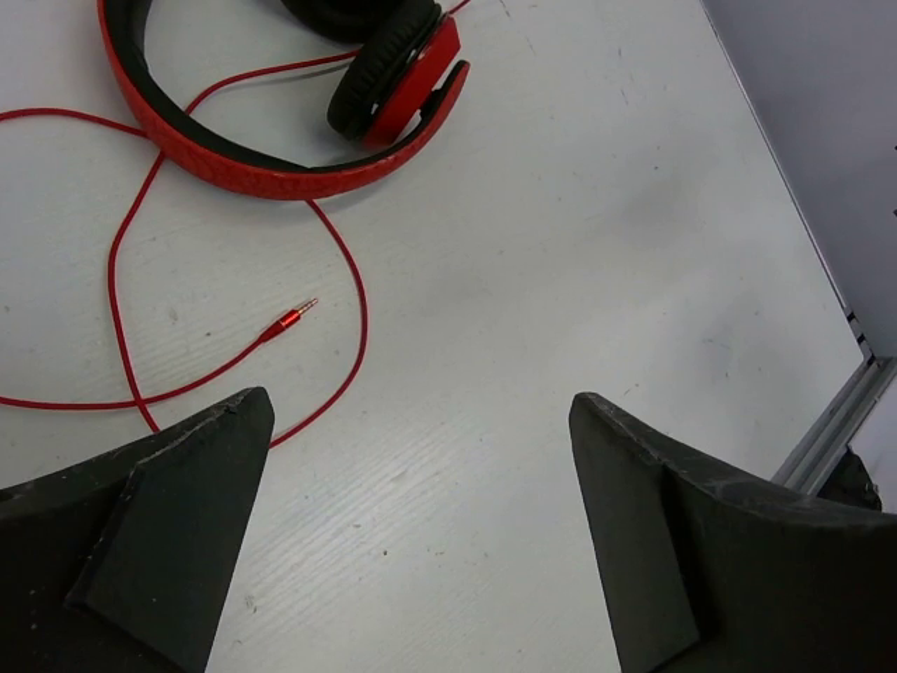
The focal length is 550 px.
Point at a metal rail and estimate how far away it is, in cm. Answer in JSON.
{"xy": [841, 421], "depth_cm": 57.6}
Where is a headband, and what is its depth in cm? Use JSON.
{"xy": [266, 166], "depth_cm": 27.2}
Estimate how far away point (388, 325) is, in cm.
34.0
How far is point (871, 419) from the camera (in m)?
0.595
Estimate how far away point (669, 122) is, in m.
0.510
